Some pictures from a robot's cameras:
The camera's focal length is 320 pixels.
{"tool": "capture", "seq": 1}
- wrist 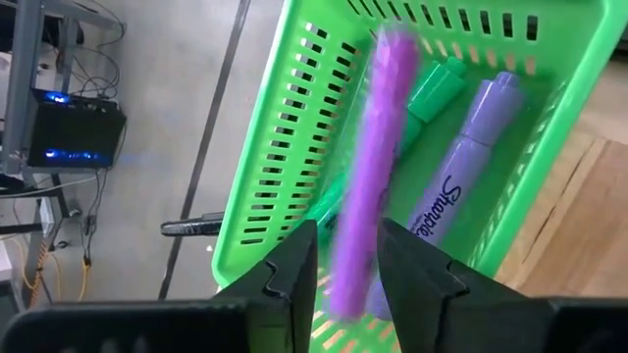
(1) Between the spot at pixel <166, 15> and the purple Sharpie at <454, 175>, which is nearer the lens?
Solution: Depth-wise, of the purple Sharpie at <454, 175> and the spot at pixel <166, 15>, the nearer is the purple Sharpie at <454, 175>.
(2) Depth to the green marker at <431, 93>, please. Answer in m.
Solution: As far as I can tell, the green marker at <431, 93> is 0.14m from the camera.
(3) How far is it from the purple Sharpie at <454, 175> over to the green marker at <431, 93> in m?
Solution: The purple Sharpie at <454, 175> and the green marker at <431, 93> sit about 0.04m from each other.
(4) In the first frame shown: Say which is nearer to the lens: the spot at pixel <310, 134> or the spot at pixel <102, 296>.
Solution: Between the spot at pixel <310, 134> and the spot at pixel <102, 296>, the one more in the foreground is the spot at pixel <310, 134>.
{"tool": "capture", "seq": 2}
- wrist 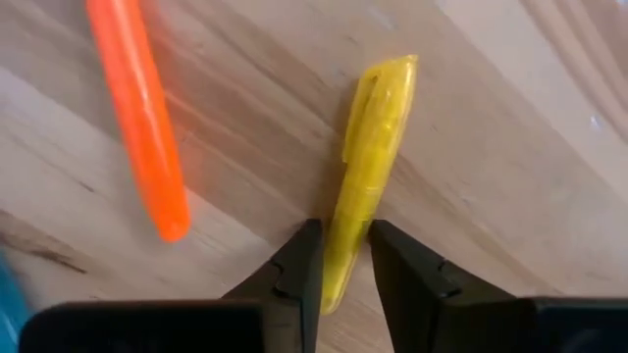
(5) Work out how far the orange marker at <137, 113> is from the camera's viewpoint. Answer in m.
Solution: Looking through the camera, the orange marker at <137, 113> is about 0.07m away.
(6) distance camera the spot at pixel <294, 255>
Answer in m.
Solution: The spot at pixel <294, 255> sits 0.08m from the camera.
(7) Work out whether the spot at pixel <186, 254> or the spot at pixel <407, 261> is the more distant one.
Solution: Ranking the spot at pixel <186, 254> and the spot at pixel <407, 261> by depth, the farther comes out as the spot at pixel <186, 254>.
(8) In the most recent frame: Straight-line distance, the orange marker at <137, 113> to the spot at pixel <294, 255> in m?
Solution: The real-world distance between the orange marker at <137, 113> and the spot at pixel <294, 255> is approximately 0.05m.
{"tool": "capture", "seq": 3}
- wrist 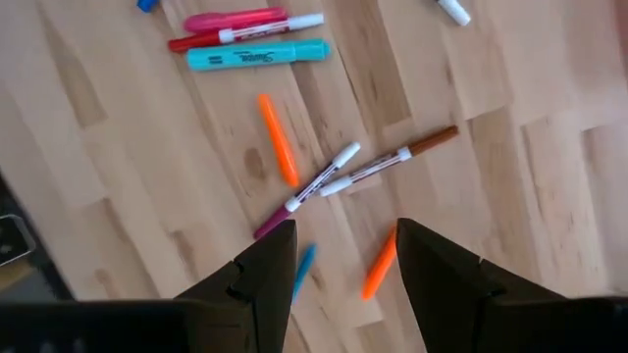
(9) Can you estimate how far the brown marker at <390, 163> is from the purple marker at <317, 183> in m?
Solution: Going straight from the purple marker at <317, 183> to the brown marker at <390, 163> covers 0.07m.
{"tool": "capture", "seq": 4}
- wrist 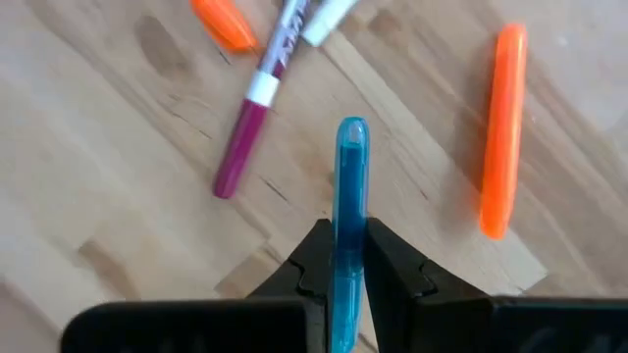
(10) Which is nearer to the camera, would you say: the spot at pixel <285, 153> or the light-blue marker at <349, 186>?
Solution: Between the spot at pixel <285, 153> and the light-blue marker at <349, 186>, the lens is nearest to the light-blue marker at <349, 186>.
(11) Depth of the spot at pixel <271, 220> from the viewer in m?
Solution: The spot at pixel <271, 220> has a depth from the camera of 0.17m.
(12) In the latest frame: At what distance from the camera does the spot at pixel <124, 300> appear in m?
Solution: Along the camera's viewing axis, the spot at pixel <124, 300> is 0.19m out.
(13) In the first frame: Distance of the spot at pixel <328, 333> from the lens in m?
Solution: As far as I can tell, the spot at pixel <328, 333> is 0.15m from the camera.
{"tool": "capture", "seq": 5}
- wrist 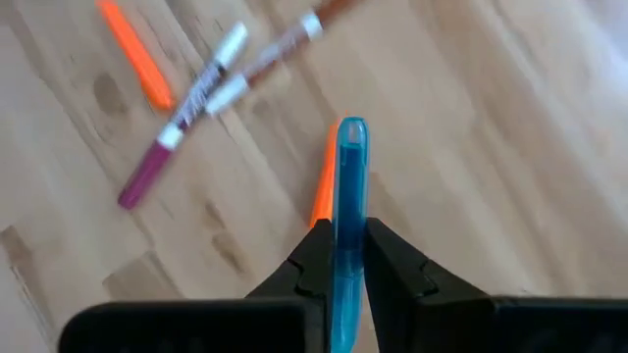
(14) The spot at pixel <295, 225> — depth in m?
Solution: The camera sees the spot at pixel <295, 225> at a depth of 0.21m.
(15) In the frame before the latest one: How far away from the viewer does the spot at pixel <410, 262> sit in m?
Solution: The distance between the lens and the spot at pixel <410, 262> is 0.07m.
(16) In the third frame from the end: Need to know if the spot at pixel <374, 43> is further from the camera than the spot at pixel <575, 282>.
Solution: No
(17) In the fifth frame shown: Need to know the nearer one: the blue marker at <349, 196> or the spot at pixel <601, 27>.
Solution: When the blue marker at <349, 196> and the spot at pixel <601, 27> are compared by distance to the camera, the closer is the blue marker at <349, 196>.
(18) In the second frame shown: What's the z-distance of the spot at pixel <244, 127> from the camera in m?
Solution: Along the camera's viewing axis, the spot at pixel <244, 127> is 0.09m out.
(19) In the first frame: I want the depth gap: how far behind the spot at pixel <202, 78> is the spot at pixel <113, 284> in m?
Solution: With the spot at pixel <202, 78> set to zero depth, the spot at pixel <113, 284> sits at 0.67m.
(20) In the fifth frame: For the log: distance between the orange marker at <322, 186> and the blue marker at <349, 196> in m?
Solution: The real-world distance between the orange marker at <322, 186> and the blue marker at <349, 196> is approximately 0.11m.
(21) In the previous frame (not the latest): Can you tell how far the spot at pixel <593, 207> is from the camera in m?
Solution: The picture puts the spot at pixel <593, 207> at a depth of 0.15m.
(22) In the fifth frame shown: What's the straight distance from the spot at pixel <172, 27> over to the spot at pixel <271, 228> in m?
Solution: Between the spot at pixel <172, 27> and the spot at pixel <271, 228>, the distance is 0.15m.
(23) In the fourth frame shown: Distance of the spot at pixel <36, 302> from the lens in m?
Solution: The spot at pixel <36, 302> appears at a camera distance of 0.19m.
